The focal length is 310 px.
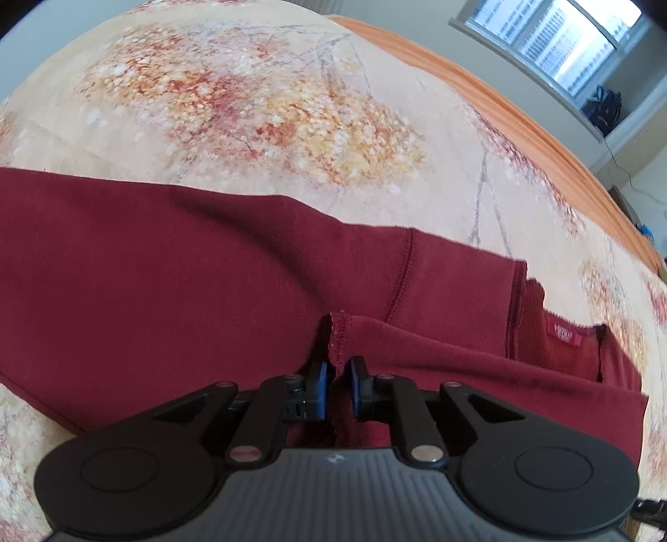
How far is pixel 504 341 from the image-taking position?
7.91 inches

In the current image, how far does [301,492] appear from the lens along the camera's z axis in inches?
1.91

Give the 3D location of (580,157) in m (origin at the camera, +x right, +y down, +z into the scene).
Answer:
(1.996, -1.073, 1.766)

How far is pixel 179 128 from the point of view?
162mm

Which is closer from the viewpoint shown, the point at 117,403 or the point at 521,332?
the point at 117,403

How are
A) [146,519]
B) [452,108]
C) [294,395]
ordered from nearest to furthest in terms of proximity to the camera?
[146,519], [294,395], [452,108]

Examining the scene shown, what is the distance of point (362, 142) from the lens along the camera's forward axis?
21.3 centimetres

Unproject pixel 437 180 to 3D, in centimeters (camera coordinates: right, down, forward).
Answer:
(8.5, -9.1, 24.0)

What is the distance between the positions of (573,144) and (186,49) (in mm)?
2703

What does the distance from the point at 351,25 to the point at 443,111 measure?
831 millimetres

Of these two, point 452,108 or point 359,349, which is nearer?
point 359,349

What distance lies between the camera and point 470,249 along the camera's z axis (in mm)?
210

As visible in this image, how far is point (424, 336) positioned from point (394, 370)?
0.03 m

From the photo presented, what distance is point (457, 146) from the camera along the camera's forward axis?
263mm

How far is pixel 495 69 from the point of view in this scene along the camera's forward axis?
1.55m

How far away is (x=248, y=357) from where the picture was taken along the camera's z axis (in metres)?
0.13

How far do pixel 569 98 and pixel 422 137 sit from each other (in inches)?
120.47

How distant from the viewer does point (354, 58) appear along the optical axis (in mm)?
246

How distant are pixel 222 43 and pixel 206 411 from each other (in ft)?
0.92

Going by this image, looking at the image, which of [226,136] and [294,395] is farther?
[226,136]

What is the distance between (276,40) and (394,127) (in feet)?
0.48

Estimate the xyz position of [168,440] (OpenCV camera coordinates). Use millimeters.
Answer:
(-39, 35, 58)

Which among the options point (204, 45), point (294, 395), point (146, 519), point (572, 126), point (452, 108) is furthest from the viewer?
point (572, 126)
